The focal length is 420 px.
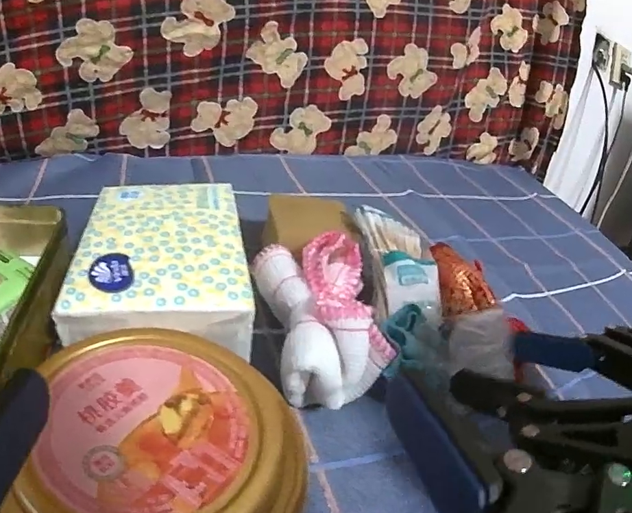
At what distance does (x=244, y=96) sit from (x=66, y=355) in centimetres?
38.5

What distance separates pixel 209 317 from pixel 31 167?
327mm

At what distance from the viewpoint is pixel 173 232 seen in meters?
0.214

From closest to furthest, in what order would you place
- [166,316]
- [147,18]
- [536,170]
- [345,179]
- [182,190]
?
[166,316] < [182,190] < [147,18] < [345,179] < [536,170]

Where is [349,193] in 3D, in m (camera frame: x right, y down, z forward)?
(0.037, -0.065, 0.438)

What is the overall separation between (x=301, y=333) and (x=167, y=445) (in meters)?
0.083

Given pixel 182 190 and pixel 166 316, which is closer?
pixel 166 316

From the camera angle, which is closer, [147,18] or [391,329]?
[391,329]

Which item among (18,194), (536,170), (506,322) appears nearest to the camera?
(506,322)

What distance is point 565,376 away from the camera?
0.843 ft

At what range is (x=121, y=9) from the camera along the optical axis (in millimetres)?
324

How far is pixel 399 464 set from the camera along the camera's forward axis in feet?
0.605

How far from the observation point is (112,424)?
0.117 metres

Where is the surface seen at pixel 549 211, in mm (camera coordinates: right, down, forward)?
(333, -59, 522)

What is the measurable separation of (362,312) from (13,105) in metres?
0.397

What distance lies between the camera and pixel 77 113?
0.370 m

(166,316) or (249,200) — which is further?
(249,200)

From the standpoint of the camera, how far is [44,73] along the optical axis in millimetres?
325

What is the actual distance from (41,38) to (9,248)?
23.1 centimetres

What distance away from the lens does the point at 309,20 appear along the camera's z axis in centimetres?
42.3

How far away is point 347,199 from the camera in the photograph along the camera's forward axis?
427mm

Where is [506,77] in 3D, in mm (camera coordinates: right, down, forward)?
(308, -265, 558)

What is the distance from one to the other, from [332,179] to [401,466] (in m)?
0.337
